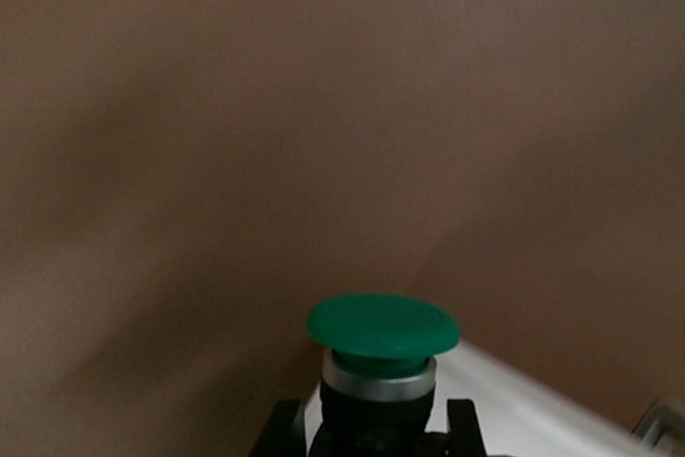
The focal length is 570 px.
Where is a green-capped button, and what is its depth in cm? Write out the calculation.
Location: (383, 335)
Edge pixels: (311, 335), (458, 335)
Apparent span = 458 - 311 = 147 px
Real span ≈ 3.8 cm
Depth = focal length × real span / apparent span = 570 × 3.8 / 147 = 14.7 cm
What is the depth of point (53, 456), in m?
0.321
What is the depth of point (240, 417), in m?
0.325
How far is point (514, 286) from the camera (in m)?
0.328
